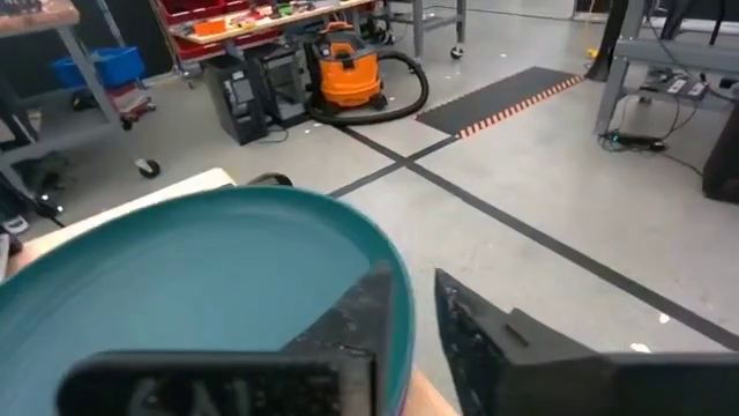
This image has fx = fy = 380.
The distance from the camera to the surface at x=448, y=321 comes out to 0.1 m.
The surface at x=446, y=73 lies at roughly 2.5 m from the camera.
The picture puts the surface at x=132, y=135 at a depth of 2.6 m.
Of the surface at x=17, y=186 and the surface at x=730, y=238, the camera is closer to the surface at x=730, y=238.
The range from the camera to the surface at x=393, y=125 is 2.1 m.
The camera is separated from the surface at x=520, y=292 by 1.1 m.
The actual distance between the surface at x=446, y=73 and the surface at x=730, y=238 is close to 1.8 m.
